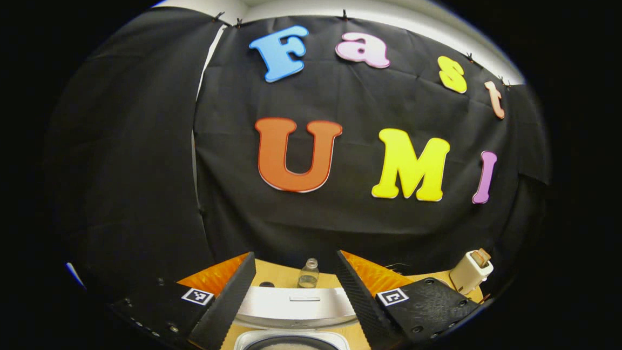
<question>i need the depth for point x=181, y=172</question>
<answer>53.7 centimeters</answer>
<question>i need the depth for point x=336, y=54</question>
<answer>53.3 centimeters</answer>
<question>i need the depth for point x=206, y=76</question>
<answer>55.1 centimeters</answer>
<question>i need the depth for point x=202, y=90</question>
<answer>55.9 centimeters</answer>
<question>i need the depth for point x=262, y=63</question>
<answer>57.0 centimeters</answer>
